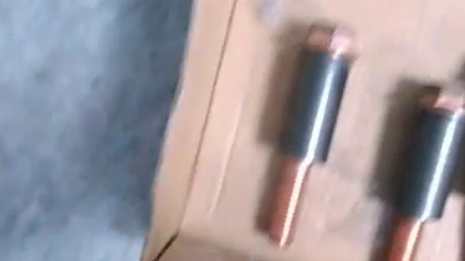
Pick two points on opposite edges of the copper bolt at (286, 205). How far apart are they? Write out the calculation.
Actual size ≈ 3.1 cm
Edge pixels: (277, 243), (298, 158)
Apparent size = √((298 - 277)² + (243 - 158)²) = 88 px
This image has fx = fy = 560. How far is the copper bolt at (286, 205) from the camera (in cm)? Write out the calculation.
Depth = focal length · actual size / apparent size = 560 · 3.1 / 88 = 19.7 cm
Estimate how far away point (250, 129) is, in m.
0.196
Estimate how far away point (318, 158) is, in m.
0.186
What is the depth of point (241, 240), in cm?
20.1
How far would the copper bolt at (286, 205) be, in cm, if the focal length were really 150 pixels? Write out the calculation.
Depth = focal length · actual size / apparent size = 150 · 3.1 / 88 = 5.3 cm
